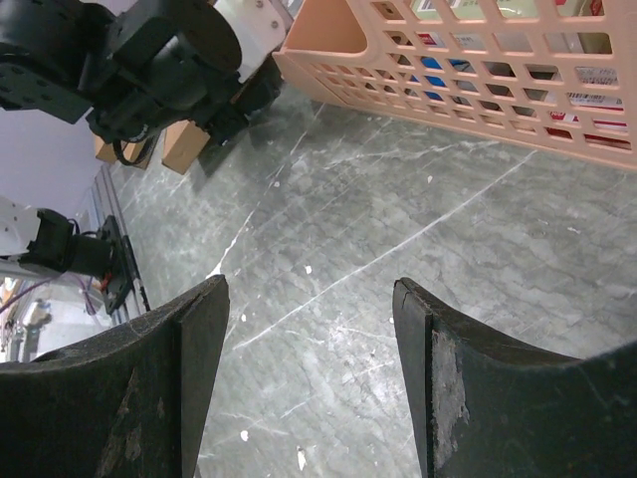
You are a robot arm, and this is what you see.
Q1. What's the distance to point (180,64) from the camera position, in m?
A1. 0.269 m

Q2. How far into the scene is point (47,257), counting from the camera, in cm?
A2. 55.9 cm

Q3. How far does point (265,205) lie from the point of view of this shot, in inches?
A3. 16.5 in

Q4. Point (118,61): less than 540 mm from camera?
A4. yes

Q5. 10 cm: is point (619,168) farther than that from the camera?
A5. yes

